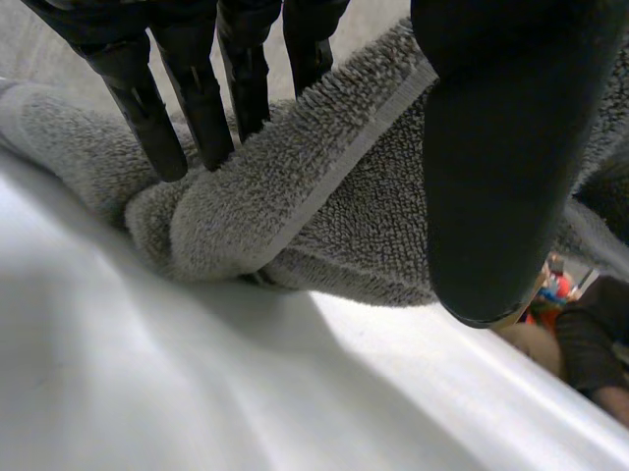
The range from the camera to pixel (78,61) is 541 mm.
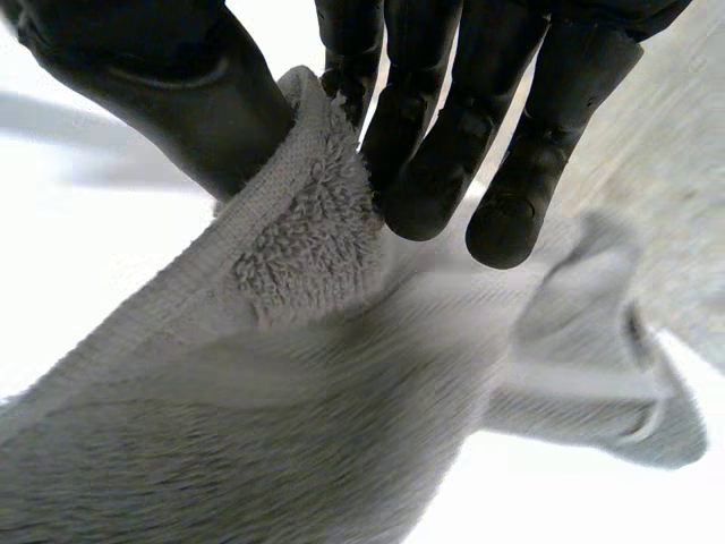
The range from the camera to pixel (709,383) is 516 mm.
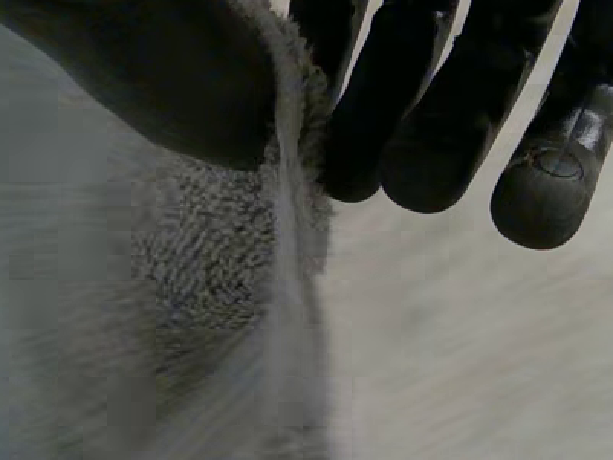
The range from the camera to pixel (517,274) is 554 mm.
